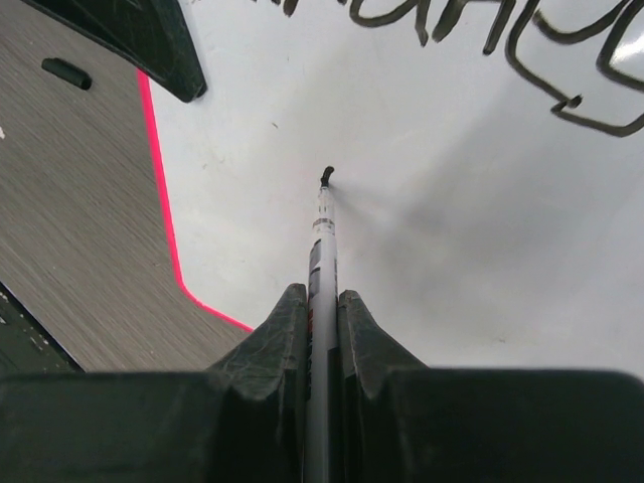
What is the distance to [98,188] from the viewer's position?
14.54 inches

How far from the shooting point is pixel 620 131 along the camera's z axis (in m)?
0.114

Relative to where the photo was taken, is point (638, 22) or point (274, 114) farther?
point (274, 114)

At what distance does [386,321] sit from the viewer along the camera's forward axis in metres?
0.236

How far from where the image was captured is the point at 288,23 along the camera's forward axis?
0.140m

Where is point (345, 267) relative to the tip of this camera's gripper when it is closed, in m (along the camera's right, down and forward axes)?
(0.011, -0.007, 0.072)

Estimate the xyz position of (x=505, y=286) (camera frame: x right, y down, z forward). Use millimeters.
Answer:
(79, 19, 183)

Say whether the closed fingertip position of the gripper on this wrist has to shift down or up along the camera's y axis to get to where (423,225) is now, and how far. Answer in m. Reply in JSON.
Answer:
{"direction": "up", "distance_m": 0.026}

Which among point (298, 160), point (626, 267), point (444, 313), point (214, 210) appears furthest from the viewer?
point (214, 210)

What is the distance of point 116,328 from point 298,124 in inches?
11.15

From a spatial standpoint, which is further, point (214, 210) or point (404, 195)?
point (214, 210)

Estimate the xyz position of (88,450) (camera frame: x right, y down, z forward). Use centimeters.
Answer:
(-1.7, 1.5, 3.1)

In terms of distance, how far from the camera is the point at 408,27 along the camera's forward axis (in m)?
0.123

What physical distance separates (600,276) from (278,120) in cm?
13.4

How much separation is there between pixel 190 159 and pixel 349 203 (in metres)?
0.084

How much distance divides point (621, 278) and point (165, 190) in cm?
22.1

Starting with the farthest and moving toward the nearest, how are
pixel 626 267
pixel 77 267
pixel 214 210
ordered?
pixel 77 267
pixel 214 210
pixel 626 267

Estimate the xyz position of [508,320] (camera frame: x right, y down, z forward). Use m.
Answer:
(0.086, 0.036, 0.196)

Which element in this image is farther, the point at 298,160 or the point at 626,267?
the point at 298,160

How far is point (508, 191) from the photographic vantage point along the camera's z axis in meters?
0.148

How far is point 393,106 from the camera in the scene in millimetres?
144

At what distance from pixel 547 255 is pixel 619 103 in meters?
0.066

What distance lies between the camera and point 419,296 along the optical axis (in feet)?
0.697

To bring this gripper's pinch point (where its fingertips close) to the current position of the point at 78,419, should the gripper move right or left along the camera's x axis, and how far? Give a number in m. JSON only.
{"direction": "left", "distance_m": 0.020}

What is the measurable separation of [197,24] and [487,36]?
102mm

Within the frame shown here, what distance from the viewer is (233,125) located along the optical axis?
184mm

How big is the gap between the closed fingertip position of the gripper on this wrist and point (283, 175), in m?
0.068
